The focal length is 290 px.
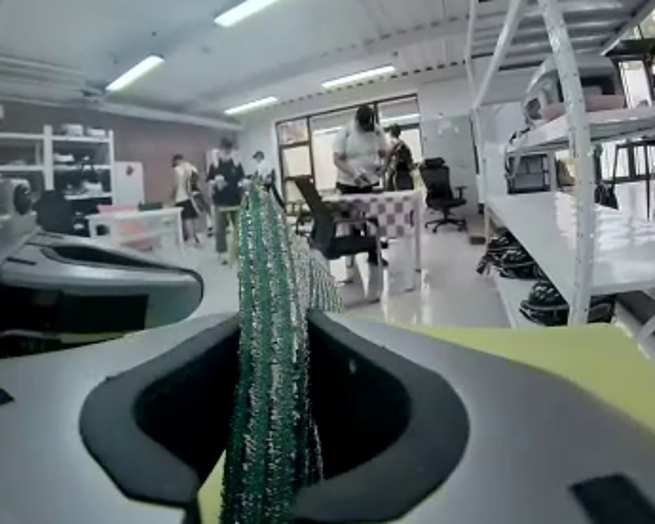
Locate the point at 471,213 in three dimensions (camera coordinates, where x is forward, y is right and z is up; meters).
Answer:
(4.907, 2.571, 0.746)

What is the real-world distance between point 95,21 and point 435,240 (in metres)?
4.955

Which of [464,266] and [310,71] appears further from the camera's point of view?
[310,71]

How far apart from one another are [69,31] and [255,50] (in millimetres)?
2468

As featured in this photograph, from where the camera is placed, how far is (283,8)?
2.295m

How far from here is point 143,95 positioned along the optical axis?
3.643m

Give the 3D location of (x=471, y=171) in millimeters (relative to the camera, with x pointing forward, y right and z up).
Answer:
(4750, 2608, 1462)

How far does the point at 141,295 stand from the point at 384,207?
2233 mm

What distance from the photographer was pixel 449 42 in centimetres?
350.9

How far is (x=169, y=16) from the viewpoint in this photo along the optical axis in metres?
1.964

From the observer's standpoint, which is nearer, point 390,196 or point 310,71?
point 390,196

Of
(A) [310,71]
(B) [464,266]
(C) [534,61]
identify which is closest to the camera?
(C) [534,61]

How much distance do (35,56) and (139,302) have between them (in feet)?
14.718

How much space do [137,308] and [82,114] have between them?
4890mm

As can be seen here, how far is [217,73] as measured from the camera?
3620 millimetres

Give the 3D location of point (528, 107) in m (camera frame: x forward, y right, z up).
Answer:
(0.873, 0.780, 0.514)

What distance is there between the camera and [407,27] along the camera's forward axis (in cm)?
303.9

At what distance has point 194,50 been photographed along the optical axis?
9.174 feet

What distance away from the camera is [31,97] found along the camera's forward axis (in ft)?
6.978

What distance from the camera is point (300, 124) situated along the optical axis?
423.5 centimetres

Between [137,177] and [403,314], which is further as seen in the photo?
[137,177]

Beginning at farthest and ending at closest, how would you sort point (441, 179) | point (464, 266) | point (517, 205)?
point (441, 179)
point (464, 266)
point (517, 205)

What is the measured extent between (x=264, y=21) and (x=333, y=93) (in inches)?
72.87
